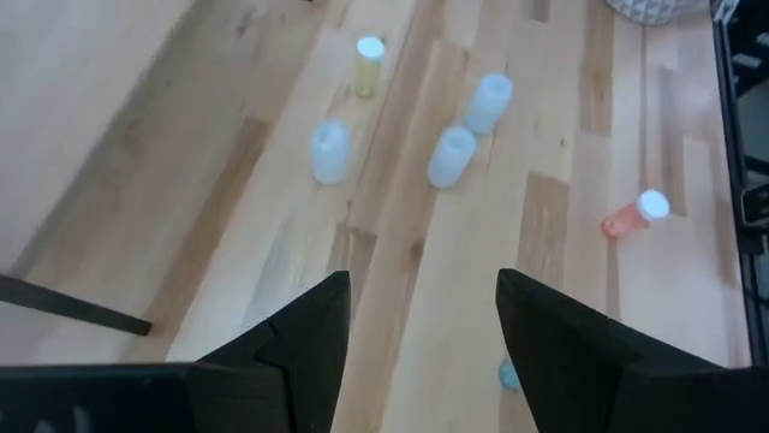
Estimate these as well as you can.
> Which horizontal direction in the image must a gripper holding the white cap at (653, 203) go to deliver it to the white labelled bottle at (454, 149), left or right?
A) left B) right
A)
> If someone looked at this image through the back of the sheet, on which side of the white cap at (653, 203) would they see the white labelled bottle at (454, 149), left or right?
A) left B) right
B)
